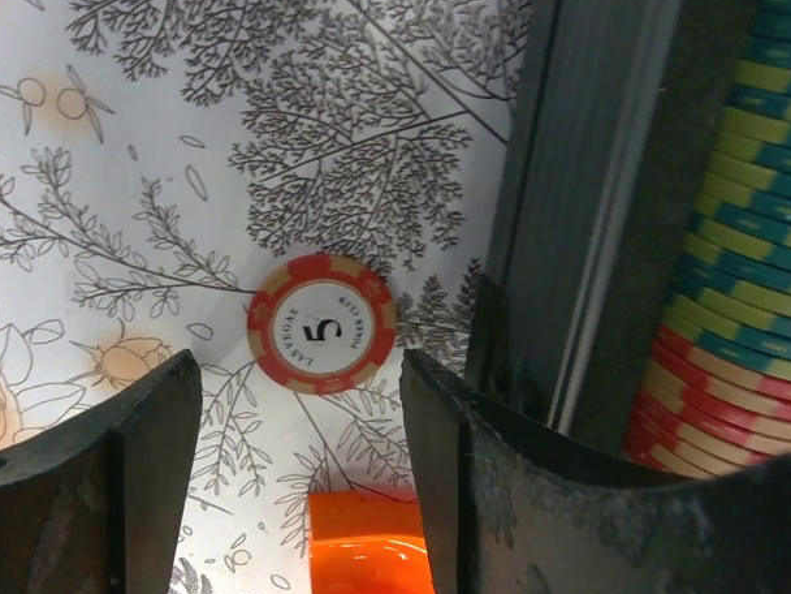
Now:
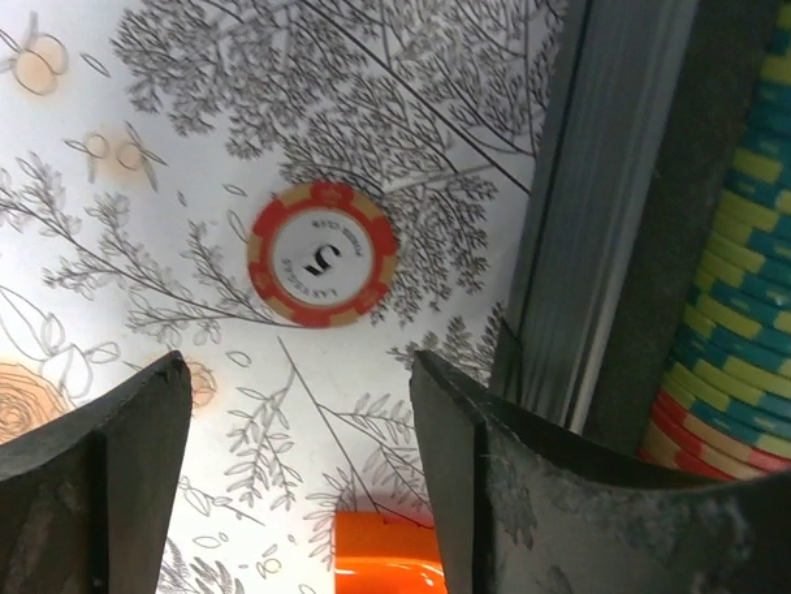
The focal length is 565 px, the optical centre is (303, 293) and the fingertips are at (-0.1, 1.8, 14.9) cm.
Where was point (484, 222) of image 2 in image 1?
[458, 172]
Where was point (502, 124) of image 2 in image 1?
[476, 67]
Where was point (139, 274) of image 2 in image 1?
[85, 239]
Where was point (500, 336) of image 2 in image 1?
[479, 293]
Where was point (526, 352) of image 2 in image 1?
[512, 303]
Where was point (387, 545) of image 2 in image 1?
[362, 524]
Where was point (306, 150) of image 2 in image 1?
[269, 96]
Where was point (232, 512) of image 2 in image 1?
[196, 502]
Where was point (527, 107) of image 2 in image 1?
[501, 49]
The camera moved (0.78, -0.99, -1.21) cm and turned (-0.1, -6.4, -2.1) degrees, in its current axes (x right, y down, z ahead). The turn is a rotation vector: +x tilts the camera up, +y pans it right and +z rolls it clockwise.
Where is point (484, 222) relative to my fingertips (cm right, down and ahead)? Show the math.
Same point in image 1: (458, 172)
Lens distortion: small
Corrected for the turn = (458, 172) rotated by (0.1, 6.4, 2.1) degrees = (533, 173)
Shift in x = 533 − 484 = 49 px
Pixels from centre = 533 − 303 = 230 px
Depth = (focal length × move right − pixels from centre × move ahead) / shift = (565 × 0.78 − 230 × (-1.21)) / 49 = (440.7 − (-278.3)) / 49 = 719 / 49 = 14.7 cm
Right of the camera = (x − centre x) × depth / focal length = (484 − 303) × 14.7 / 565 = 4.7 cm
Down from the camera = (y − centre y) × depth / focal length = (222 − 293) × 14.7 / 565 = -1.8 cm
Offset = (right, down, depth) − fingertips = (4.7, -1.8, 14.7) − (-0.1, 1.8, 14.9) = (4.8, -3.6, -0.2) cm
Between the fingers? no
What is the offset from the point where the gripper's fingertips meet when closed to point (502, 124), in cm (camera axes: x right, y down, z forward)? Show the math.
Same point in image 1: (476, 67)
Lens distortion: small
Corrected for the turn = (476, 67) rotated by (0.1, 6.4, 2.1) degrees = (557, 64)
Shift in y = 64 − 124 = -60 px
Pixels from centre = 64 − 293 = -229 px
Depth = (focal length × move down − pixels from centre × move ahead) / shift = (565 × (-0.99) − (-229) × (-1.21)) / (-60) = (-559.35 − 277.09) / (-60) = -836.44 / (-60) = 13.9 cm
Right of the camera = (x − centre x) × depth / focal length = (502 − 303) × 13.9 / 565 = 4.9 cm
Down from the camera = (y − centre y) × depth / focal length = (124 − 293) × 13.9 / 565 = -4.2 cm
Offset = (right, down, depth) − fingertips = (4.9, -4.2, 13.9) − (-0.1, 1.8, 14.9) = (5.0, -6.0, -1.0) cm
Between the fingers? no
